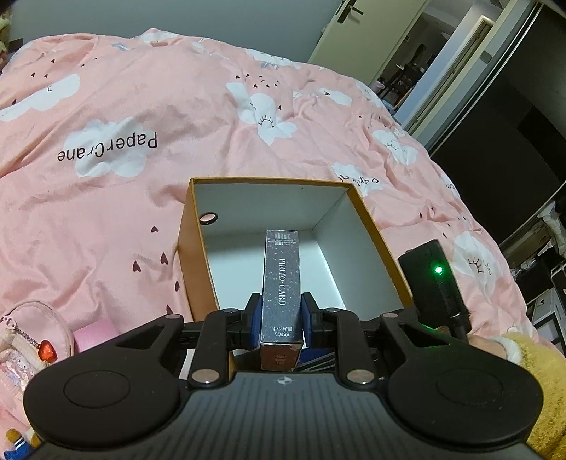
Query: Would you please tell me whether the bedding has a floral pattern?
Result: Yes, it does
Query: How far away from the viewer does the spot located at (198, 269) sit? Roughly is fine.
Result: Roughly 9 inches from the viewpoint.
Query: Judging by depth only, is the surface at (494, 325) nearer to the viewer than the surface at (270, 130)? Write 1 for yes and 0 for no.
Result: 1
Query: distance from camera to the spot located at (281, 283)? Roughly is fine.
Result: Estimated at 6 inches.
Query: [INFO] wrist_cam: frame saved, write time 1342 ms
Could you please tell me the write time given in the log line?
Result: 1342 ms
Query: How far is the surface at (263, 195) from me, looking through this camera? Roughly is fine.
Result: Depth: 12 inches.
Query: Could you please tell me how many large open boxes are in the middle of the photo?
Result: One
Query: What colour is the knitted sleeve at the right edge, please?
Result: Yellow
